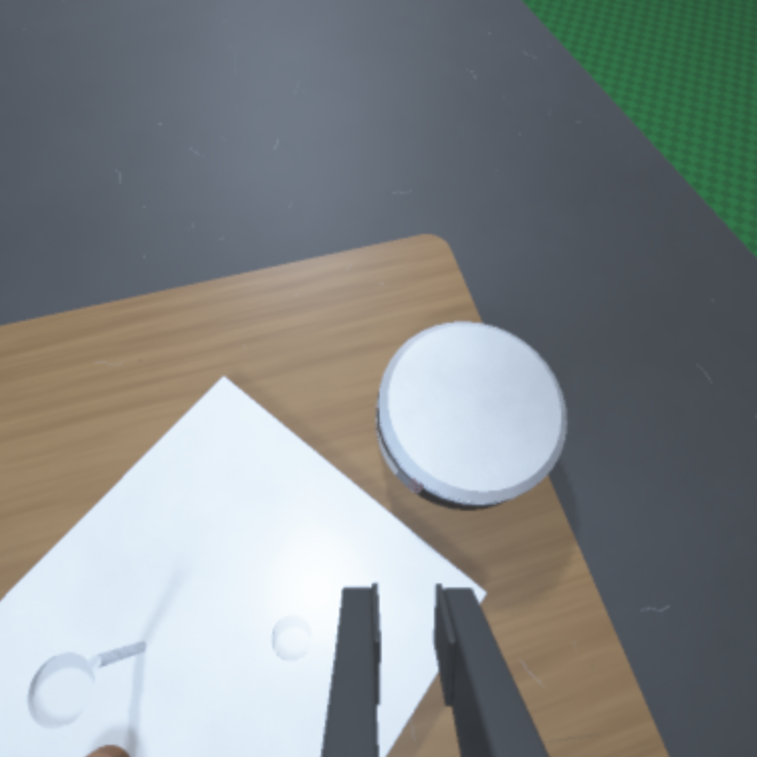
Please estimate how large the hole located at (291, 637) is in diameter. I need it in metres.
0.017

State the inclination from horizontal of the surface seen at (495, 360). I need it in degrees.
0

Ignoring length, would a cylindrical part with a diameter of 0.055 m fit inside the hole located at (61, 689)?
Nope

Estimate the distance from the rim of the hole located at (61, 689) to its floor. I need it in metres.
0.004

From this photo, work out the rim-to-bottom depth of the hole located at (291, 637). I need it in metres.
0.004

